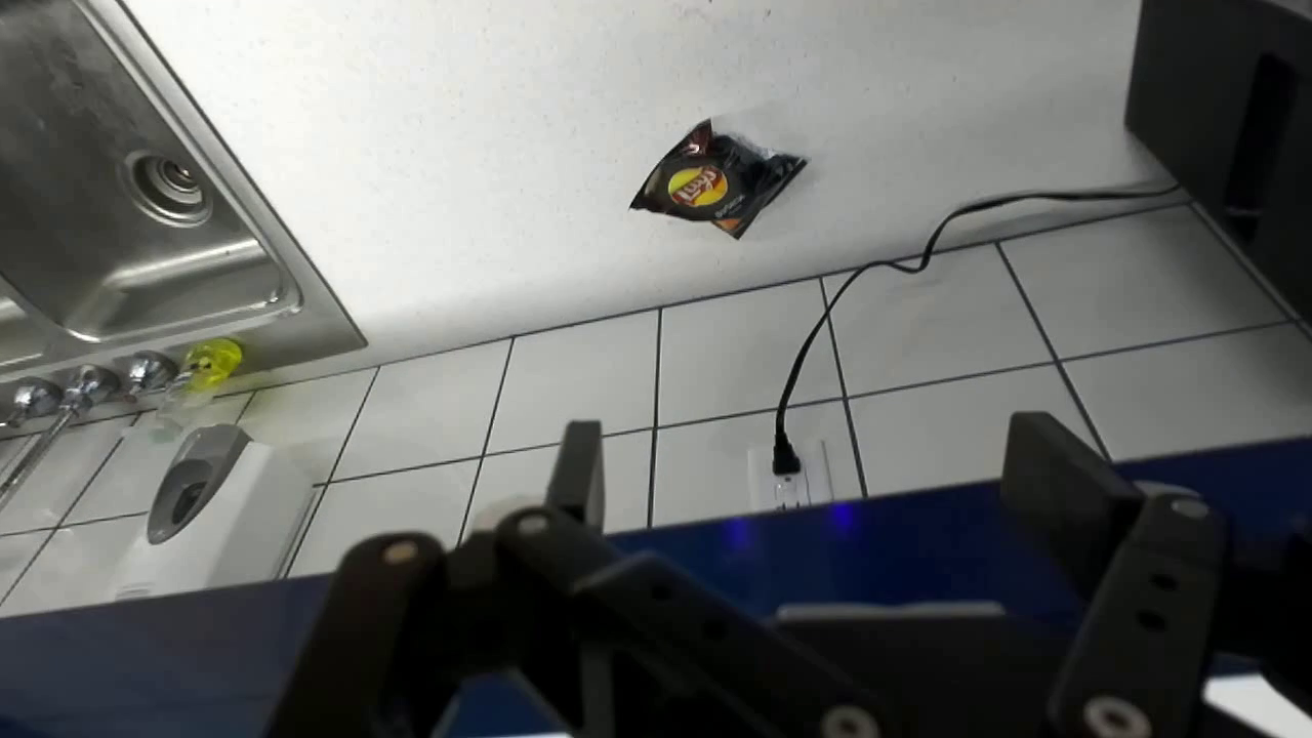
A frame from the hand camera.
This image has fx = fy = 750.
Operator: What's the distance to the dark chip bag at (718, 177) from the camera position?
Robot: About 76.3 cm.
Operator: Can you estimate how wide the dark chip bag at (718, 177) actually is?
Robot: About 9.4 cm.
